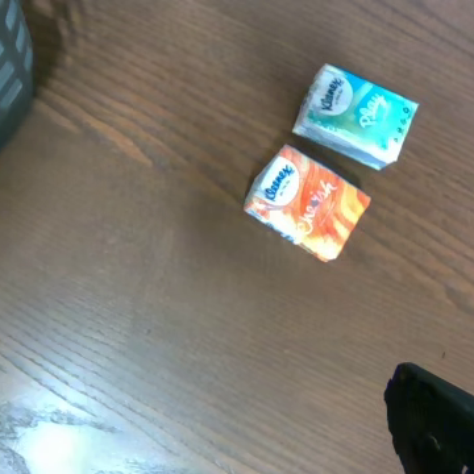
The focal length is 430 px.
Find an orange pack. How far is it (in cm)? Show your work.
Position in the image: (302, 199)
Edges: (259, 175), (351, 230)
Size in pixels = sqrt((351 - 259)**2 + (230 - 175)**2) = 107 px
True size ~ 7.4 cm
Distance = focal length * true size / size in pixels = 430 * 7.4 / 107 = 29.7 cm
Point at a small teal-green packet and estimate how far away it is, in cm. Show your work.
Position in the image: (354, 117)
Edges: (306, 96), (404, 139)
Size in pixels = sqrt((404 - 306)**2 + (139 - 96)**2) = 107 px
True size ~ 7.6 cm
Distance = focal length * true size / size in pixels = 430 * 7.6 / 107 = 30.5 cm
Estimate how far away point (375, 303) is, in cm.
31.6
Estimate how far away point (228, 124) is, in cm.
33.2
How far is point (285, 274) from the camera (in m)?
0.318
